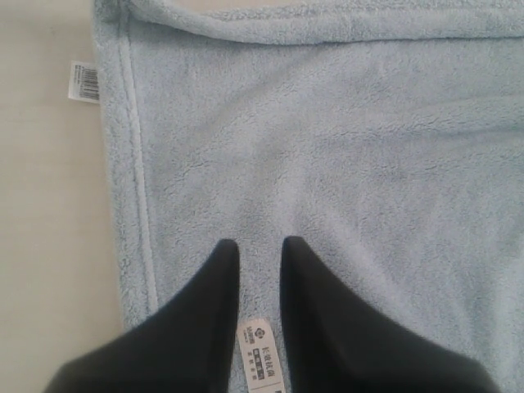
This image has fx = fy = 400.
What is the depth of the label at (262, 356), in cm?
24.0
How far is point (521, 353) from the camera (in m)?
0.253
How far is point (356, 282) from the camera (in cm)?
25.7
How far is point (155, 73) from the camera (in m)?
0.290
